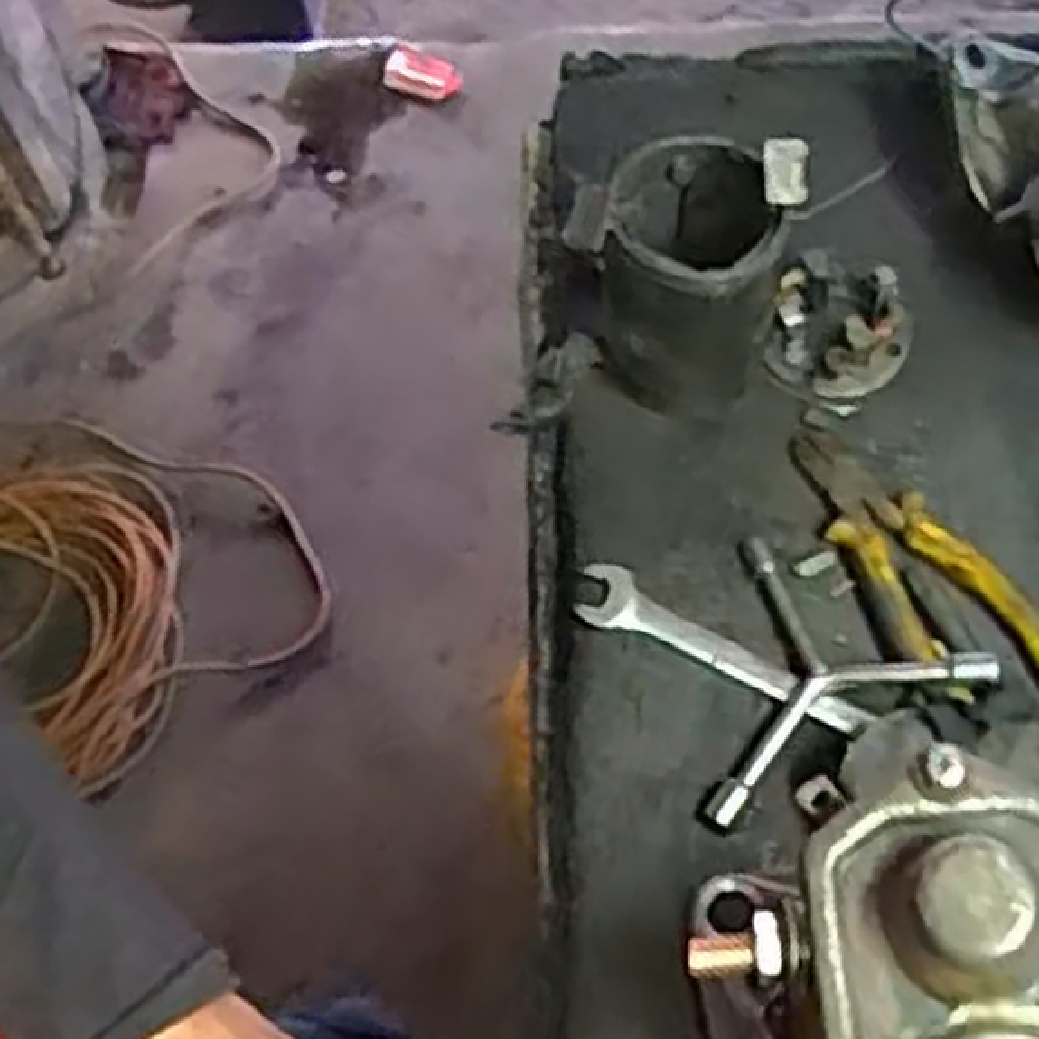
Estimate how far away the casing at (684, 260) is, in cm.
61.9
